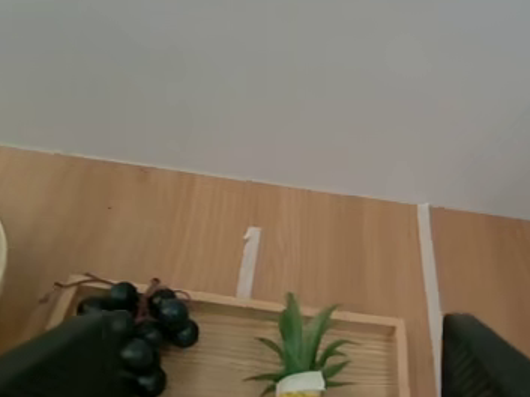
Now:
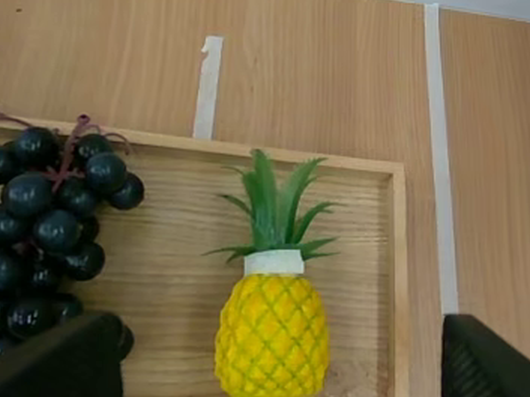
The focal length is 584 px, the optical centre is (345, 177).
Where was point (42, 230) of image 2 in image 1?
[125, 352]
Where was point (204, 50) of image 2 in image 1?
[246, 237]
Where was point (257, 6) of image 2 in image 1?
[287, 206]
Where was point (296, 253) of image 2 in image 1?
[319, 374]
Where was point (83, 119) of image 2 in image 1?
[154, 281]
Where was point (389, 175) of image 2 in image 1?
[393, 328]
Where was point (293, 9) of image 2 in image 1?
[314, 208]
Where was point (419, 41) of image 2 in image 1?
[414, 230]
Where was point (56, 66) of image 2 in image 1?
[134, 248]
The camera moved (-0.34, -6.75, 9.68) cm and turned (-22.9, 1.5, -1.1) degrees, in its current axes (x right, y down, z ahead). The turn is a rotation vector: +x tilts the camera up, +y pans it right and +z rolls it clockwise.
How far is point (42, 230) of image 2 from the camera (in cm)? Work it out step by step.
Same point in image 1: (125, 352)
Lens distortion: small
Without the rotation = (125, 352) rotated by (22.9, -1.5, 1.1) degrees = (114, 110)
Shift in y = 110 - 230 = -120 px
Pixels from centre = 110 - 177 = -67 px
Depth = (focal length * move down - pixels from centre * move ahead) / shift = (584 * (-6.75) - (-67) * 9.68) / (-120) = (-3942 - (-648.56)) / (-120) = -3293.44 / (-120) = 27.4 cm
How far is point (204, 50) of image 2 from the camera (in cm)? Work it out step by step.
Same point in image 1: (246, 237)
Lens distortion: small
Without the rotation = (246, 237) rotated by (22.9, -1.5, 1.1) degrees = (227, -4)
Shift in y = -4 - 50 = -54 px
Pixels from centre = -4 - 177 = -181 px
Depth = (focal length * move down - pixels from centre * move ahead) / shift = (584 * (-6.75) - (-181) * 9.68) / (-54) = (-3942 - (-1752.08)) / (-54) = -2189.92 / (-54) = 40.6 cm
